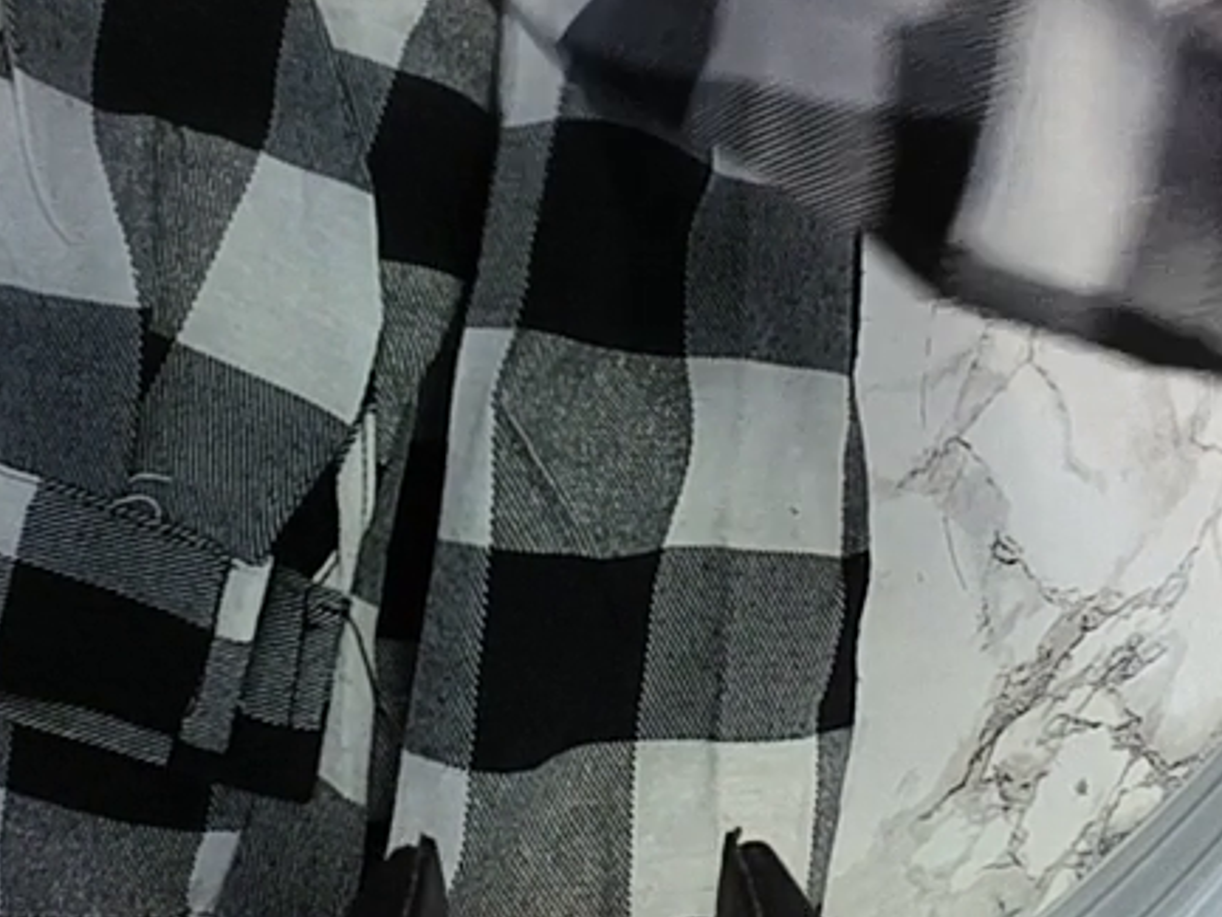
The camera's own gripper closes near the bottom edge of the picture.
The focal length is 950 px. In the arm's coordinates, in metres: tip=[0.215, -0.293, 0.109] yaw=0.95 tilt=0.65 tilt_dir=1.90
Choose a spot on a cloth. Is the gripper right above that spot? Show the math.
Cloth: pixel (309, 444)
Where the gripper would land: (419, 730)
Error right in the image ≈ -0.018 m
Error up in the image ≈ 0.051 m
Image right, in the arm's axes = (cos(yaw), sin(yaw)) = (cos(0.95), sin(0.95)) = (0.582, 0.813)
Image up, in the arm's axes = (-sin(yaw), cos(yaw)) = (-0.813, 0.582)
Move = error right · image right + error up · image up = -0.018 · (0.582, 0.813) + 0.051 · (-0.813, 0.582) = (-0.052, 0.015) m
Target = tip + move = (0.215, -0.293) + (-0.052, 0.015) = (0.163, -0.278) m
Distance to move = √((-0.052)² + 0.015²) = 0.054 m
Lined up (within 0.02 m)? 0.054 ≥ 0.02, so no
